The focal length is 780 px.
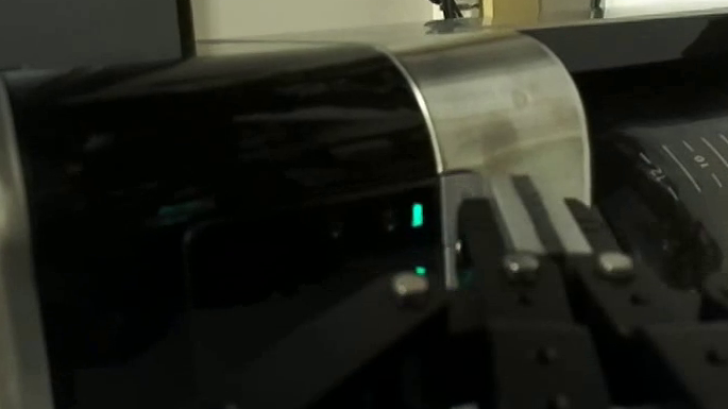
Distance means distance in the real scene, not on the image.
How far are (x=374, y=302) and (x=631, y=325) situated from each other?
3.8 centimetres

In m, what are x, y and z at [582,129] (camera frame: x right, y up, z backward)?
(0.052, 0.018, -0.182)

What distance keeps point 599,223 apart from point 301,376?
7.5 centimetres

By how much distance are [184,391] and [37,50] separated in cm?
43.2

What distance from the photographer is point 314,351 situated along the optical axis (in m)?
0.106

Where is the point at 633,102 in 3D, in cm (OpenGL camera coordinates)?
(9.6, 3.6, -27.4)

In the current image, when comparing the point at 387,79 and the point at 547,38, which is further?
the point at 547,38

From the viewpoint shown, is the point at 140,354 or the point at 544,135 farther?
the point at 544,135

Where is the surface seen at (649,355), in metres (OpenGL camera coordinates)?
(0.039, -0.020, -0.107)

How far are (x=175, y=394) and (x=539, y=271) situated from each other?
7.5 centimetres

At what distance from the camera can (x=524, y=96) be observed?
18.0 cm

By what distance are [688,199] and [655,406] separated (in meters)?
0.166

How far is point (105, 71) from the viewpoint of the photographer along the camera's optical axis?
159 millimetres

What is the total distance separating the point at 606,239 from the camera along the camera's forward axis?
146 mm

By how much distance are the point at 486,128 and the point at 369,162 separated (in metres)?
0.029

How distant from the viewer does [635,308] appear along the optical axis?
119mm

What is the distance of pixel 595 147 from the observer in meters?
0.266

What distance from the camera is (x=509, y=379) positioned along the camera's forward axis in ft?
0.312

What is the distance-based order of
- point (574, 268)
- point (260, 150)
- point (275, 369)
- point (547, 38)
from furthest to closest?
point (547, 38) > point (260, 150) > point (574, 268) > point (275, 369)

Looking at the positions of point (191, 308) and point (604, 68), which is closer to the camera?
point (191, 308)

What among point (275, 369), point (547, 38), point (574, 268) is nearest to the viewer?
point (275, 369)

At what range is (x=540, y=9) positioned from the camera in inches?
22.32

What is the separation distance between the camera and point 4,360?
0.470 ft
